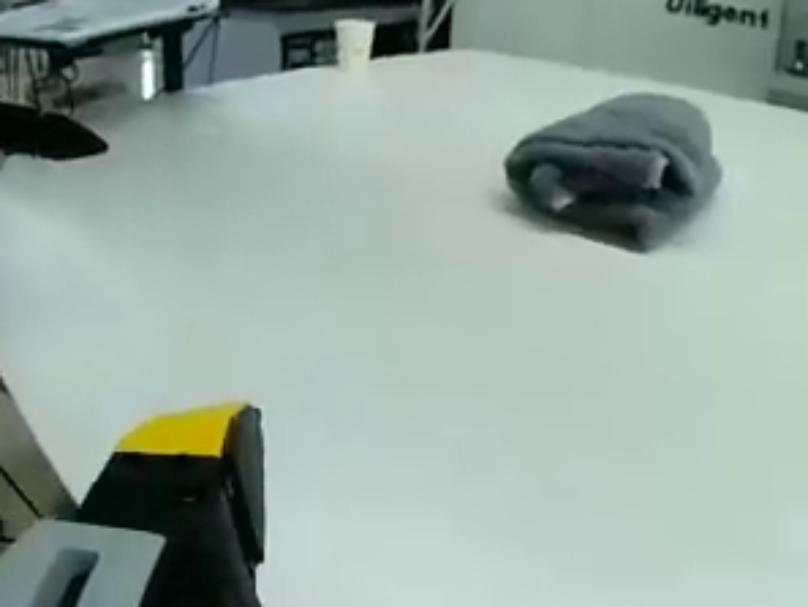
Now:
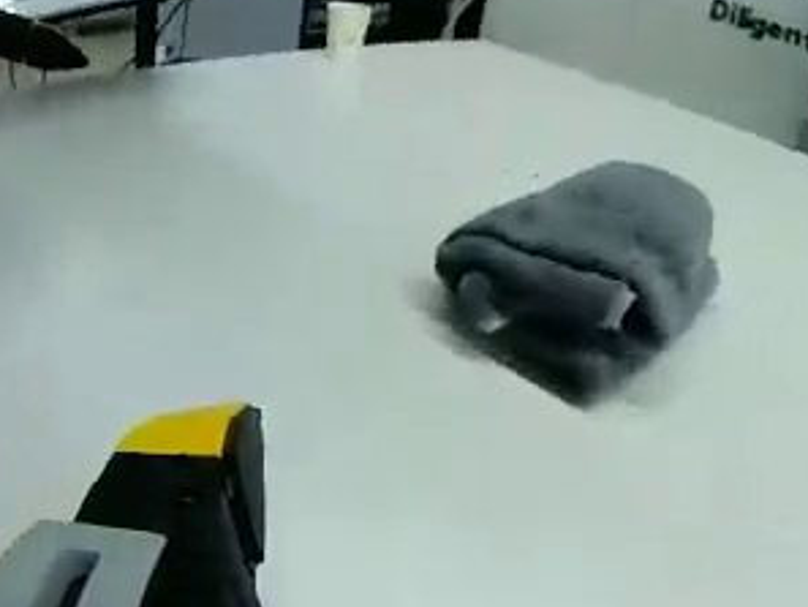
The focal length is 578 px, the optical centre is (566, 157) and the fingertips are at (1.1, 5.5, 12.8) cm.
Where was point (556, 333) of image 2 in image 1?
[610, 199]
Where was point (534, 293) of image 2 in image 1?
[592, 173]
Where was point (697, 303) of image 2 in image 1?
[711, 183]
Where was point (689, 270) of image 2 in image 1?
[701, 158]
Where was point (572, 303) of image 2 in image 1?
[621, 175]
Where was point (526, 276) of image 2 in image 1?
[584, 160]
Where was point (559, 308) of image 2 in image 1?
[611, 183]
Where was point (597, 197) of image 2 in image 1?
[620, 112]
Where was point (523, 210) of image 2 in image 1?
[569, 124]
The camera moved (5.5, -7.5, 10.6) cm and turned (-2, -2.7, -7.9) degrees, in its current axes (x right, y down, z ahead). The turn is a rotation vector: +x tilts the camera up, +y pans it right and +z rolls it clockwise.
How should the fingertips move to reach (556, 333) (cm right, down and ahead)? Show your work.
In image 1: (610, 199)
Lens distortion: small
Corrected for the turn = (610, 199) rotated by (2, 2.7, 7.9) degrees = (632, 186)
Disparity in y = 186 - 333 = -147 px
Pixels from centre = 186 - 157 = 29 px
Depth = (focal length * move down - pixels from centre * move ahead) / disparity = (578 * (-7.5) - 29 * 10.6) / (-147) = (-4335 - 307.4) / (-147) = -4642.4 / (-147) = 31.6 cm
Right of the camera: about -0.6 cm
Down from the camera: about 9.9 cm
From the fingertips = (right, down, depth) - fingertips = (-0.6, 9.9, 31.6) - (1.1, 5.5, 12.8) = (-1.7, 4.4, 18.8) cm
Between the fingers? no
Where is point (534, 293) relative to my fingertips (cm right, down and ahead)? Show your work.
In image 1: (592, 173)
Lens distortion: small
Corrected for the turn = (592, 173) rotated by (2, 2.7, 7.9) degrees = (618, 158)
Disparity in y = 158 - 293 = -135 px
Pixels from centre = 158 - 157 = 1 px
Depth = (focal length * move down - pixels from centre * move ahead) / disparity = (578 * (-7.5) - 1 * 10.6) / (-135) = (-4335 - 10.6) / (-135) = -4345.6 / (-135) = 32.2 cm
Right of the camera = (x - centre x) * depth / focal length = (534 - 566) * 32.2 / 578 = -1.8 cm
Down from the camera = (y - centre y) * depth / focal length = (293 - 157) * 32.2 / 578 = 7.6 cm
From the fingertips = (right, down, depth) - fingertips = (-1.8, 7.6, 32.2) - (1.1, 5.5, 12.8) = (-2.9, 2.1, 19.4) cm
Between the fingers? no
